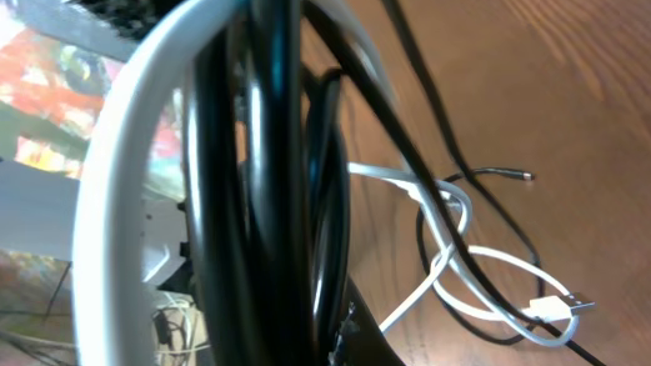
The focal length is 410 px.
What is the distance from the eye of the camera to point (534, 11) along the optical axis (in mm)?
499

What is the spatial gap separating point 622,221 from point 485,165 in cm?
12.6

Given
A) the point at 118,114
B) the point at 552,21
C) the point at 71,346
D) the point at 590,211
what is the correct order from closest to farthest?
the point at 118,114, the point at 590,211, the point at 552,21, the point at 71,346

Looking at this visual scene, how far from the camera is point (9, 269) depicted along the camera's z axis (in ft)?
4.334

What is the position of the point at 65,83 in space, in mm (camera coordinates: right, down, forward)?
(-565, -217, 828)

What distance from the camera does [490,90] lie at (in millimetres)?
478

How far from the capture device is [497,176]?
428mm

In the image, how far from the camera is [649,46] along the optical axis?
16.34 inches

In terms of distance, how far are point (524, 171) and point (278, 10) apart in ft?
1.316

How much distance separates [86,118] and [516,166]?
2.998 ft

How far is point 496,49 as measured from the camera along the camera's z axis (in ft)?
1.644

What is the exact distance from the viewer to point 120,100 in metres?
0.061

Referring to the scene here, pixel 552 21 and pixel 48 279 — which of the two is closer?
pixel 552 21

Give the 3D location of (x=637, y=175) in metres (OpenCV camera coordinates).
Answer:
(0.270, -0.007, 0.369)

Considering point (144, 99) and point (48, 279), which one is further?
point (48, 279)

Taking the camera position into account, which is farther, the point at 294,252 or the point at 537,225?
the point at 537,225

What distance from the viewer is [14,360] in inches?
48.42

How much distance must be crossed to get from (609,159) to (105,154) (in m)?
0.439

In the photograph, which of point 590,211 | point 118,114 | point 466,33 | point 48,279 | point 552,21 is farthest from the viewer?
point 48,279

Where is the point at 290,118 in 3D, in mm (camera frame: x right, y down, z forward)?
(-7, -12, 74)

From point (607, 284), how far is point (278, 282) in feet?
1.199

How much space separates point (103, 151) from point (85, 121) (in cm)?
102.5

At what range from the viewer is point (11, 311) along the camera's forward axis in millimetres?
1253
